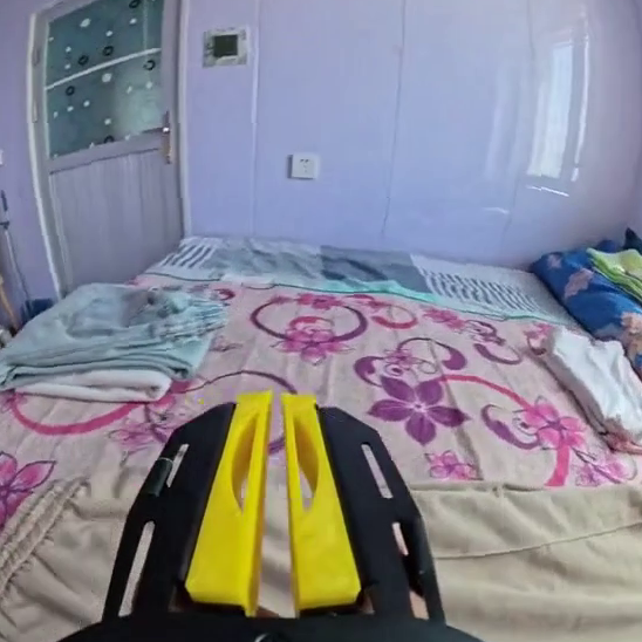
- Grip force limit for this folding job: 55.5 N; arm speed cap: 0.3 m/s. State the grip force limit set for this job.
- The grip force limit is 55.5 N.
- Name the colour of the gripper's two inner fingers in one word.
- Yellow
- Let me know whether the flowered bedspread @ <373, 339> is farther from the camera than 50 in. Answer yes or no.
- No.
- Can you tell if pixel <318, 100> is more than 35 in away from the camera? Answer yes or no.
- Yes.
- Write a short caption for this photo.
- Gripper facing a bed with folded fabrics
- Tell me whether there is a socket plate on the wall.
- Yes, there is a socket plate on the wall.
